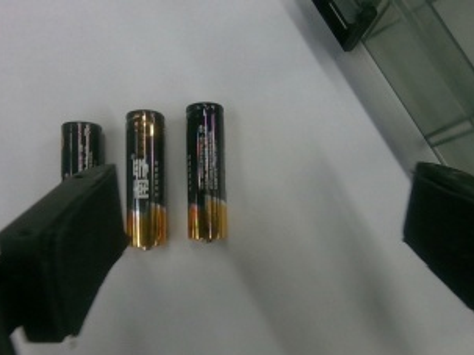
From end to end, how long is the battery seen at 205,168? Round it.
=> approximately 5 cm
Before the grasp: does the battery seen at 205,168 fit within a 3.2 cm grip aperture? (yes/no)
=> yes
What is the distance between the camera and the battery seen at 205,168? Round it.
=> approximately 12 cm
